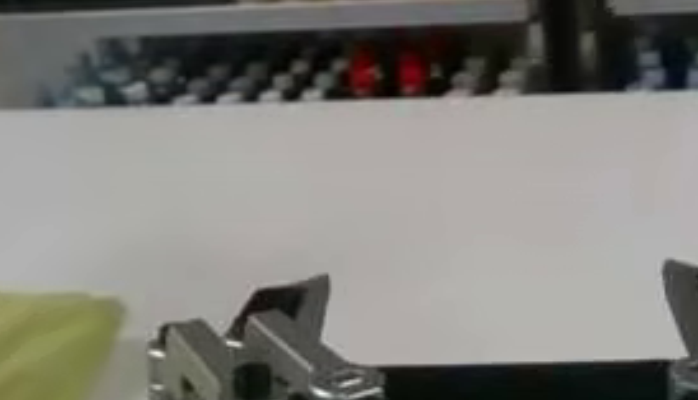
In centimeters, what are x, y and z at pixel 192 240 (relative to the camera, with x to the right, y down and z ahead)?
(-8.9, 2.2, 51.8)

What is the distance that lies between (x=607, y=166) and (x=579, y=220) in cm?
6.0

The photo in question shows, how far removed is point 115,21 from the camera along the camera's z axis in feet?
4.208

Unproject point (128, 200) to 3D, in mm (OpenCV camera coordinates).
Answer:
(-139, -2, 578)

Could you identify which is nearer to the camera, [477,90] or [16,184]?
[16,184]

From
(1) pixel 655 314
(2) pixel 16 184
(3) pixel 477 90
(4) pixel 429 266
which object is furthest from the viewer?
(3) pixel 477 90

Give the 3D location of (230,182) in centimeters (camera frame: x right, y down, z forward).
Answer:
(-7.5, -1.3, 57.3)

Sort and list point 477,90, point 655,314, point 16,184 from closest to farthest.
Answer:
point 655,314, point 16,184, point 477,90

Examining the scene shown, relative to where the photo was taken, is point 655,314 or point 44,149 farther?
point 44,149

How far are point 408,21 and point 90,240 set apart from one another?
26.98 inches

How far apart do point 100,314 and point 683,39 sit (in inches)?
40.01

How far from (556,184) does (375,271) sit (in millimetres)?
124

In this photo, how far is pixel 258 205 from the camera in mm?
539

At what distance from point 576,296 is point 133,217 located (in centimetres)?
28.8

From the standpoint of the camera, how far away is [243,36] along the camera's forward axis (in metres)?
1.499

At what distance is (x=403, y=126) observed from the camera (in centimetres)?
59.9

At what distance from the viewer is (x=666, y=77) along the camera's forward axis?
1.139 metres

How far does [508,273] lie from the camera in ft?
1.413

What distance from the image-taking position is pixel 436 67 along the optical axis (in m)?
1.261

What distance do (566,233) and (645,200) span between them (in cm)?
5.4

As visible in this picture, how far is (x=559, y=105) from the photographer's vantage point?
1.916ft

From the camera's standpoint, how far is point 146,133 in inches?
26.12
